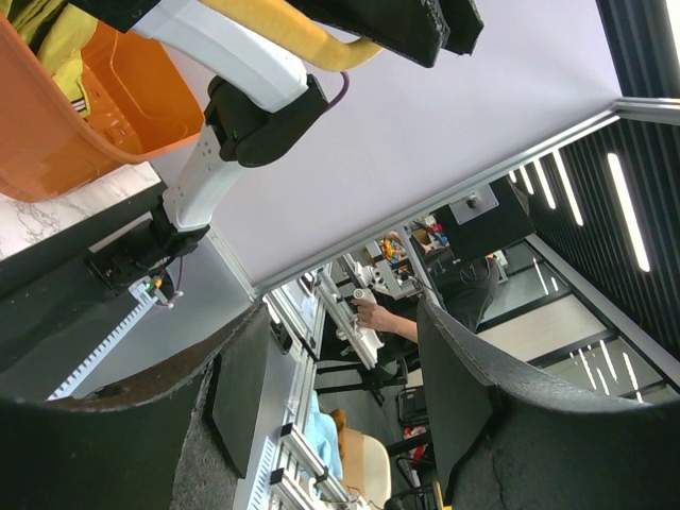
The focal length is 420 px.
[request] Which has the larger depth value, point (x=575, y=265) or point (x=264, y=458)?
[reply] point (x=575, y=265)
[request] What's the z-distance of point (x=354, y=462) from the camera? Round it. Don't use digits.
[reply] one hundred thirty-five centimetres
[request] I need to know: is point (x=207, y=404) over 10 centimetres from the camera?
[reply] no
